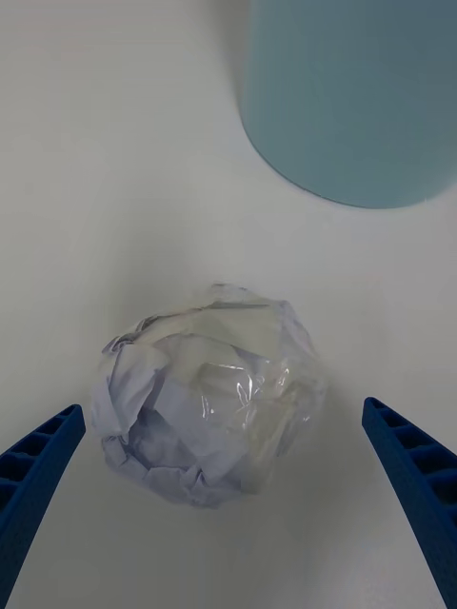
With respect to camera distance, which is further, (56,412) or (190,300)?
(190,300)

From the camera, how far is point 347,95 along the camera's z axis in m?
0.15

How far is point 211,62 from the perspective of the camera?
0.856 feet

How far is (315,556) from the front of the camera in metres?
0.14

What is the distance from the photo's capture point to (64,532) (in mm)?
137

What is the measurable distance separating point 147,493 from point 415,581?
108 mm

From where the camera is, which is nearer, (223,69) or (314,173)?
(314,173)

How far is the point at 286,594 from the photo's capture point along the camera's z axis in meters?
0.13

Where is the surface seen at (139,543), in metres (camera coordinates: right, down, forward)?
(-0.032, 0.088, 0.137)

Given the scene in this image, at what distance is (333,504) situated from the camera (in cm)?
14.9

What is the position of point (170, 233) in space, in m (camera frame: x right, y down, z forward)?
(-0.030, -0.039, 0.201)

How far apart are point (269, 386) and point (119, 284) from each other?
0.11 m

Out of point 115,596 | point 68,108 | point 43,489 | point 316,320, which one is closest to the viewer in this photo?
point 43,489

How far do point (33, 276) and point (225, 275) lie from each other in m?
0.10

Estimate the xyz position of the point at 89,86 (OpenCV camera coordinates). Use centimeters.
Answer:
(-9.1, -14.7, 24.6)

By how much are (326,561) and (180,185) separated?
193 millimetres

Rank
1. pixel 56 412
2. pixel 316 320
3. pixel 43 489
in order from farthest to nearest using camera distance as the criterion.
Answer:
pixel 316 320
pixel 56 412
pixel 43 489

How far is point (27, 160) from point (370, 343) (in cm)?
21.6

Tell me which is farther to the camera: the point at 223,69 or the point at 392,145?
the point at 223,69

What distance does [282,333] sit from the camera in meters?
0.12

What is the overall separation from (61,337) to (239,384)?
103 millimetres

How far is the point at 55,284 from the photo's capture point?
18.3 centimetres

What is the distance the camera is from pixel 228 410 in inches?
4.10
